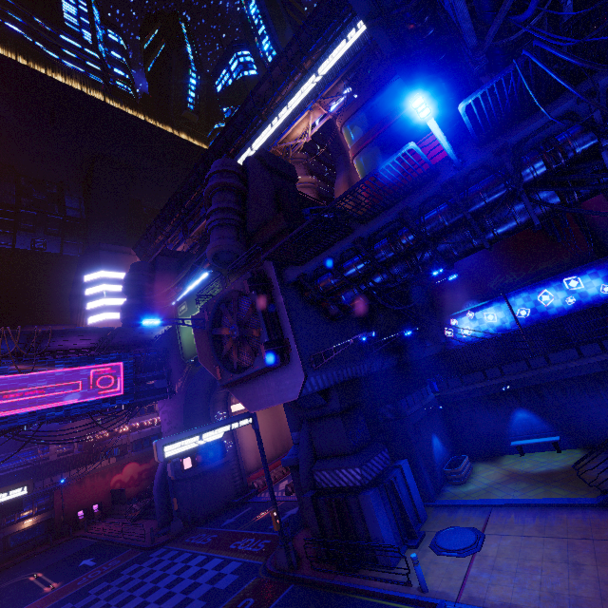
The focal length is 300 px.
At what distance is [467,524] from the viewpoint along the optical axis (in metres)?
13.2

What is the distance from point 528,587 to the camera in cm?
916

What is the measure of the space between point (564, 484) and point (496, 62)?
56.6 feet

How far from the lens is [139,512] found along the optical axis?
1385 inches

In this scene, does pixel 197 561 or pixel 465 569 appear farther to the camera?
pixel 197 561

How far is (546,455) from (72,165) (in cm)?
9506

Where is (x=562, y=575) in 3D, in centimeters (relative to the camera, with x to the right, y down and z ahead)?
(785, 822, 922)

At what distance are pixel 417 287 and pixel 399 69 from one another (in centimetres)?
1829

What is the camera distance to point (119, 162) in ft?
240

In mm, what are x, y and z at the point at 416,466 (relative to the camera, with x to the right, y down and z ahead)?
(6104, 8835, 16484)

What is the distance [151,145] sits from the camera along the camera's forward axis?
7594cm

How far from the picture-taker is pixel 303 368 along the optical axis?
12320 millimetres

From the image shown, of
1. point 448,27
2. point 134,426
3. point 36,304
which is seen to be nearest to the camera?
point 448,27

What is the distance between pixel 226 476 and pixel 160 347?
44.4 ft

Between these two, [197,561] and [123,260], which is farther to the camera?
[123,260]

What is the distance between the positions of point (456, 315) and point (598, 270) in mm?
9699

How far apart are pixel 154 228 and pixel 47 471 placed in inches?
1695

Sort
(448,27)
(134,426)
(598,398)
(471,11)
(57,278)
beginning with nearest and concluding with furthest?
(471,11)
(448,27)
(598,398)
(134,426)
(57,278)

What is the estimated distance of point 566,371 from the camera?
17.3m

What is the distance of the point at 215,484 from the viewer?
27281mm

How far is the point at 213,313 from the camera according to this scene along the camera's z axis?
49.1 feet

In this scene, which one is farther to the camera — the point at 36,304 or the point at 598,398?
the point at 36,304

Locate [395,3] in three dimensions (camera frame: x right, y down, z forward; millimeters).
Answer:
(3100, -10169, 10281)
